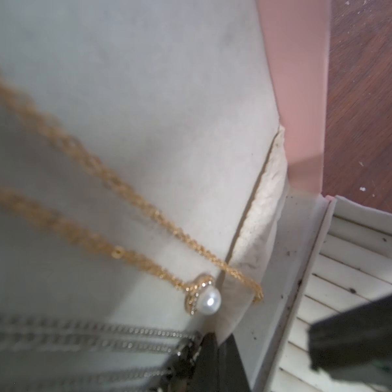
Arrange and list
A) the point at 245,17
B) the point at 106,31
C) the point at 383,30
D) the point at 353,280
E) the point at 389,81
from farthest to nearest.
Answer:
the point at 383,30, the point at 389,81, the point at 353,280, the point at 245,17, the point at 106,31

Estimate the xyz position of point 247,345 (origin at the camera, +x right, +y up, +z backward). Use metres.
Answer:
(0.028, -0.075, -0.113)

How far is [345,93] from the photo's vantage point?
9.64 inches

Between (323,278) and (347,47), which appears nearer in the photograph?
(323,278)

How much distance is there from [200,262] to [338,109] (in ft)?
0.803

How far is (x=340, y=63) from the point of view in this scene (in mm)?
263

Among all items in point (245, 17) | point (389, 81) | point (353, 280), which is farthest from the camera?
point (389, 81)

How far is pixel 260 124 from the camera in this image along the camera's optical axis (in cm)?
9.8

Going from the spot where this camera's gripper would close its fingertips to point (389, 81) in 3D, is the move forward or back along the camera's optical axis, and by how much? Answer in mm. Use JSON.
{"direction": "forward", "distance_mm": 146}

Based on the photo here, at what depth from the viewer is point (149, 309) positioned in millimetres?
78

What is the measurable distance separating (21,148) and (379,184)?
0.257m

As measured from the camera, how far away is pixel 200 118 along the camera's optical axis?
0.221ft

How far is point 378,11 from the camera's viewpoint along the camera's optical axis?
28.4 cm

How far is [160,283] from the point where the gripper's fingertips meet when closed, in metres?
0.035

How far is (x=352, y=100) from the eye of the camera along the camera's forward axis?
0.785ft

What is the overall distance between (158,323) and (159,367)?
21 mm

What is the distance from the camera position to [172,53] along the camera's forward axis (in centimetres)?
5.5

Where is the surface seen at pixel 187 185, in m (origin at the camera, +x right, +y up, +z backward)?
(-0.002, 0.003, -0.072)

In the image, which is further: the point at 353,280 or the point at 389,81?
the point at 389,81

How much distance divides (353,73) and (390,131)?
0.280 ft

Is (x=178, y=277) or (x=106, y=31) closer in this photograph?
(x=106, y=31)

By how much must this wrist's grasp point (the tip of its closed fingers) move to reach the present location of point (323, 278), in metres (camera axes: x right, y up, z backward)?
(0.072, 0.007, -0.037)

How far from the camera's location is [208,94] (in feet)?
0.220

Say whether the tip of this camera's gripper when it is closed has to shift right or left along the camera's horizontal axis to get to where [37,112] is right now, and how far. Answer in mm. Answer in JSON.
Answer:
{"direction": "left", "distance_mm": 37}

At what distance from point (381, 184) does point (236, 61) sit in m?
0.206

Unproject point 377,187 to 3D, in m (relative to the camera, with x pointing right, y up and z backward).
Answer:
(0.173, 0.008, -0.195)

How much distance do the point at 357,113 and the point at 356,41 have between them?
0.110m
